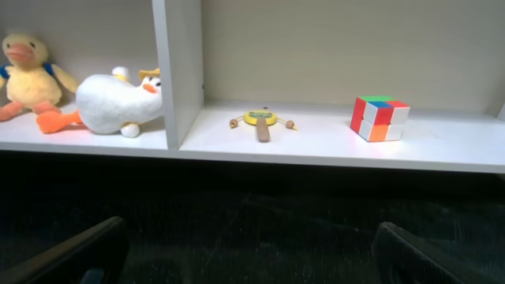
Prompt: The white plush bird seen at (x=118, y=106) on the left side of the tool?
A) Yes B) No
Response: A)

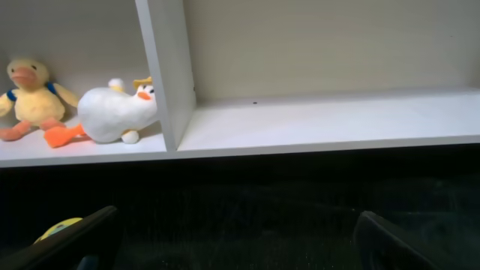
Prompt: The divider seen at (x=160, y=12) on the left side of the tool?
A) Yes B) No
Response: A)

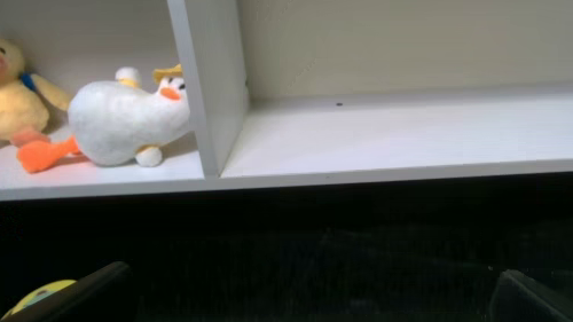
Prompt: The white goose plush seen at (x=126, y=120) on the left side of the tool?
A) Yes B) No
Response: A)

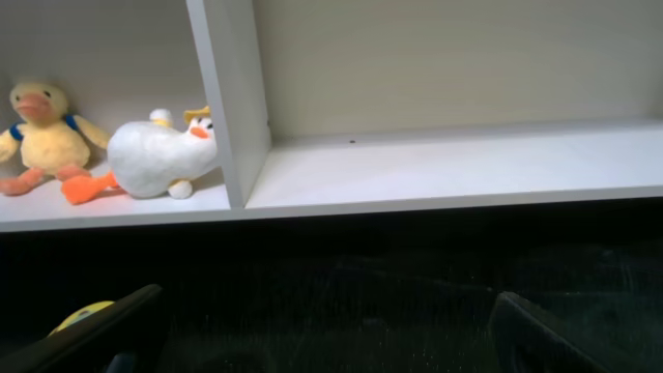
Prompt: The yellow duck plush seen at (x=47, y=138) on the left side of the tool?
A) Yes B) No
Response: A)

